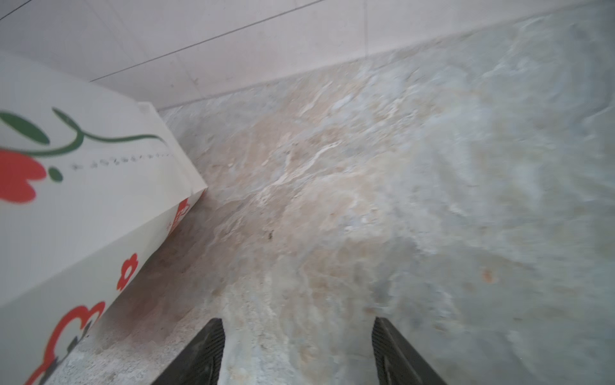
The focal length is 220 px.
Prompt: At what distance from the camera does the spot at pixel [260, 361] appear? A rough figure will do.
Response: 17 centimeters

Prompt: How far is the spot at pixel [381, 249] from where the picture was taken? A rough figure will do.
Response: 18 centimeters

Prompt: I'd like the distance from the camera to the spot at pixel [279, 310]. A rough figure will do.
Response: 18 centimeters

Prompt: Could you estimate how far the spot at pixel [248, 261] is from the camera? A rough figure will do.
Response: 21 centimeters

Prompt: Depth of the spot at pixel [319, 104] from the viewer? A rough figure will do.
Response: 31 centimeters

